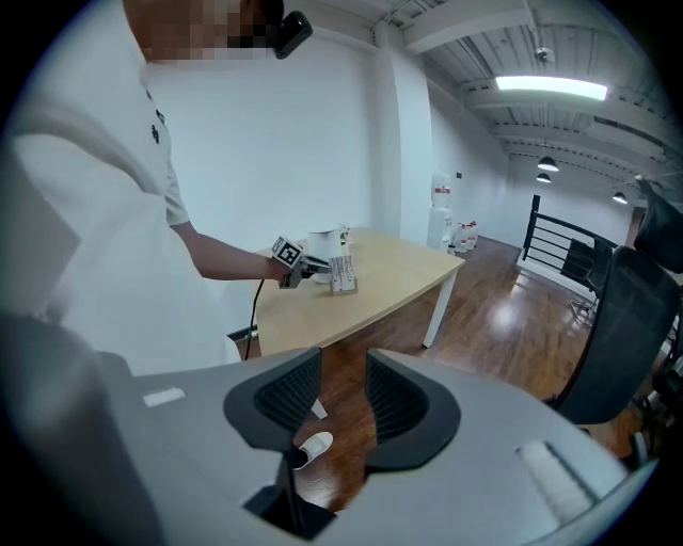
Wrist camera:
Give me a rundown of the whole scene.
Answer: A person in a white shirt stands at a light wood table, holding a gripper tool with a black and white marker on it near a small box. The room has white walls, a dark wood floor, and a black office chair on the right. Our own gripper's two black fingers are in the foreground, with nothing visible between them.
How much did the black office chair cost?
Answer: Can't tell the chair's price from a photo.
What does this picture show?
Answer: A gripper-camera view of someone using a handheld gripper at a wooden table in a white-walled office.
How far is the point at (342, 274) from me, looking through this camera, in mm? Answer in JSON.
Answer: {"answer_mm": 558}
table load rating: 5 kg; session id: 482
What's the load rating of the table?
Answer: 5 kg
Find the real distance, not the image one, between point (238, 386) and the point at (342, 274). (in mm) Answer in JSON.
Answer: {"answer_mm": 508}
